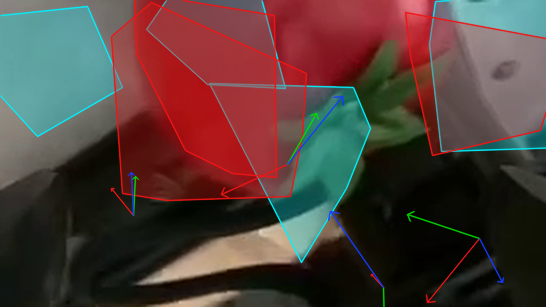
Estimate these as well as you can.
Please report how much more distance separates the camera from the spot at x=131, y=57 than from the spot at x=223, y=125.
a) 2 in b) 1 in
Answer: a)
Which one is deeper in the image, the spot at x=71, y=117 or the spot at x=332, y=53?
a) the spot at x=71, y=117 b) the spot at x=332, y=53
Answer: a)
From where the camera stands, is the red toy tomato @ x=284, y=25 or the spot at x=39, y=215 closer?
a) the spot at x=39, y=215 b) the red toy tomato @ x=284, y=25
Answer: a)
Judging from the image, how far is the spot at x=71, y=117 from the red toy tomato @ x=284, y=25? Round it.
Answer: 4 in.
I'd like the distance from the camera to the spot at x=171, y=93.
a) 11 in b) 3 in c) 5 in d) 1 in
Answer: c)
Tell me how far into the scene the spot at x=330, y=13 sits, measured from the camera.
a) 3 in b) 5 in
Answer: b)
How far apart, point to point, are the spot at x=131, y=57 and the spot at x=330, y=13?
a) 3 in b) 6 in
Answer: a)
